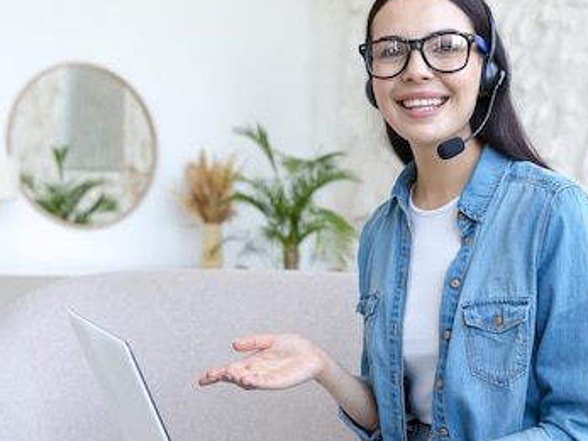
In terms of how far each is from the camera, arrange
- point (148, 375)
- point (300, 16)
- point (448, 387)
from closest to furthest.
1. point (448, 387)
2. point (148, 375)
3. point (300, 16)

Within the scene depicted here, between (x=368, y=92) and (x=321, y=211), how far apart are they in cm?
398

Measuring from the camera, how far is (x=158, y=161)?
5749mm

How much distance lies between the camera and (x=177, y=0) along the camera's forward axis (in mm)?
5858

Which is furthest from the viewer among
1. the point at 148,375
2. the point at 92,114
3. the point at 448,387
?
the point at 92,114

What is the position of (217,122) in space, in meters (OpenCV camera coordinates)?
(-0.44, -0.56, 6.03)

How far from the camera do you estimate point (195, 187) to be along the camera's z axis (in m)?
5.70

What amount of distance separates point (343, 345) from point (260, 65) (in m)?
4.27

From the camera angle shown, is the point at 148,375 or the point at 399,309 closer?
the point at 399,309

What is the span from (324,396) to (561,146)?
3.04m

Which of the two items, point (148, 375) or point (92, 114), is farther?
point (92, 114)

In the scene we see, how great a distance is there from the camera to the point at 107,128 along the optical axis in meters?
5.53

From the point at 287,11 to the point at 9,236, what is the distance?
229 centimetres

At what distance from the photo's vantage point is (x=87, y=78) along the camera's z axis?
5.46m

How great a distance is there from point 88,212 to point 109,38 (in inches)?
36.8

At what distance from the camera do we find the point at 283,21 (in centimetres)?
638

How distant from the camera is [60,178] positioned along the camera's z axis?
17.5 feet

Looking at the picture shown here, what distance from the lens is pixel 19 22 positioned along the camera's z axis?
5223 mm

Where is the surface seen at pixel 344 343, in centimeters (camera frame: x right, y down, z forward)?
(11, 26, 218)

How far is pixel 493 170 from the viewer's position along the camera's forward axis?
4.76 ft

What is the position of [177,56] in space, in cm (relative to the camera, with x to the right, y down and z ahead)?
(-65, -91, 586)

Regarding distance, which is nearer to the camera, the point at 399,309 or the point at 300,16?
the point at 399,309

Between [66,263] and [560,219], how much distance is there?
4258 mm
